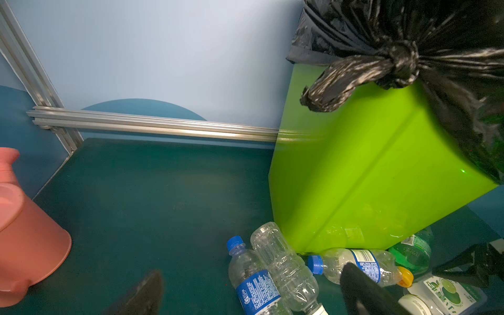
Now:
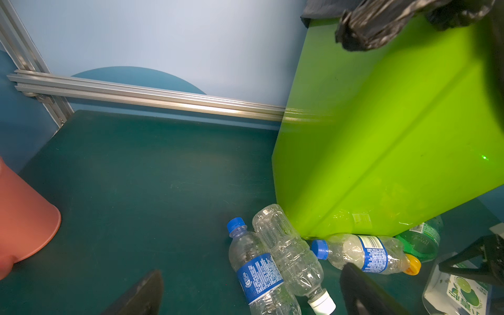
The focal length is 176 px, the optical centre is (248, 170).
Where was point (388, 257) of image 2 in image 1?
[380, 270]
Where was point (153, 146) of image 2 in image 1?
[156, 169]
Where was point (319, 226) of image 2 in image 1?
[313, 242]
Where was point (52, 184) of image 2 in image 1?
[63, 209]
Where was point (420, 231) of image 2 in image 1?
[411, 243]
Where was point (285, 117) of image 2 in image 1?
[279, 138]
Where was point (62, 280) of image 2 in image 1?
[73, 302]
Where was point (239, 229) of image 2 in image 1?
[238, 247]
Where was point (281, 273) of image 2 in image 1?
[278, 289]
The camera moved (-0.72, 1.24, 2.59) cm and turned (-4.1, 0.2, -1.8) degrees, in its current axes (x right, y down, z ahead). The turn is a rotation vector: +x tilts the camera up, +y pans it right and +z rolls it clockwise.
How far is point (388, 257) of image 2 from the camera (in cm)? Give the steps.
In image 1: (380, 270)
Lens distortion: small, but non-square pixels can throw off triangulation
Depth ≈ 28.3 cm
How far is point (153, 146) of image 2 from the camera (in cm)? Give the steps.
In image 1: (156, 169)
Lens distortion: small
With the camera's turn undone = (156, 169) rotated by (4.1, -0.2, 1.8) degrees = (155, 153)
Shift in y = 153 − 146 = 7 px, too small to triangulate
Depth ≈ 40.5 cm
